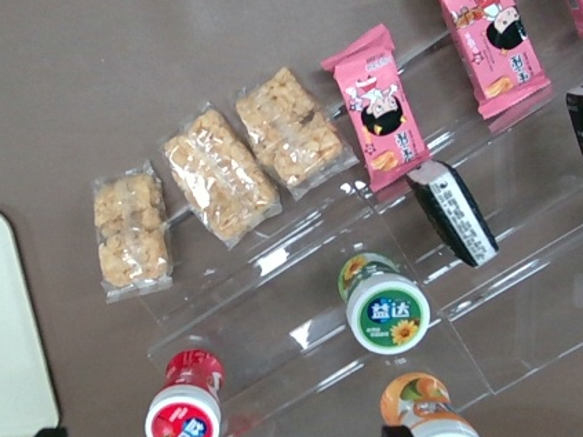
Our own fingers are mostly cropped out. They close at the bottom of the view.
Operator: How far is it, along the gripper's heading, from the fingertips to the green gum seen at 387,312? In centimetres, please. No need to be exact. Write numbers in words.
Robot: twenty-two centimetres
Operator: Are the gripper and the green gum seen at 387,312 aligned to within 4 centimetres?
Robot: no
